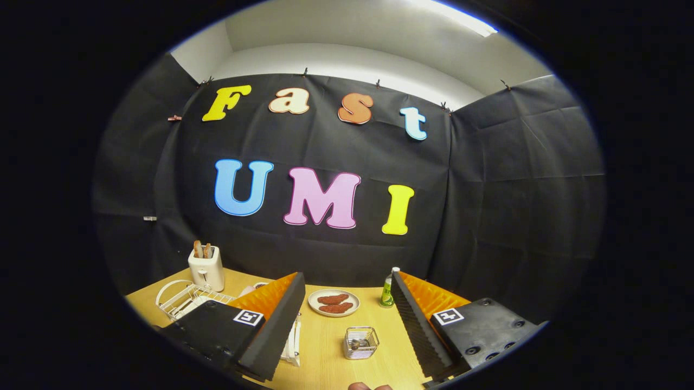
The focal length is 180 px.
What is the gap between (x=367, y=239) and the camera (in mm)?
877

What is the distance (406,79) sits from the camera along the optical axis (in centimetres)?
104.4

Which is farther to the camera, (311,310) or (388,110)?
(388,110)

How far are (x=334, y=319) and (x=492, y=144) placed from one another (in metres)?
1.24

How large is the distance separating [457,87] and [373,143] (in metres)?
1.38

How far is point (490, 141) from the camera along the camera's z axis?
28.98 inches

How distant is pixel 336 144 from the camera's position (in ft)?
2.78

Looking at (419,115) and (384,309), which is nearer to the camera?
(384,309)

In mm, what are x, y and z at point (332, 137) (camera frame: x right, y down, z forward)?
(-101, -373, 841)

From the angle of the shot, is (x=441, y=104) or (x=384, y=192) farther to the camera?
(x=441, y=104)

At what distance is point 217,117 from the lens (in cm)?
68.7

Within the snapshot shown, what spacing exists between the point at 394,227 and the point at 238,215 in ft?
2.60

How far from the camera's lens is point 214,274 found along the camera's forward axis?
0.45m

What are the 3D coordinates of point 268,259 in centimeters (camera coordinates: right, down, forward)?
(-40.5, 31.9, 75.6)

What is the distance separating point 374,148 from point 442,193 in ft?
1.73

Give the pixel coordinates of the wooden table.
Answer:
(325, 346)

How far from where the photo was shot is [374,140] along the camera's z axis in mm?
896

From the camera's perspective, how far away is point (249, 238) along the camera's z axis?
2.416 ft
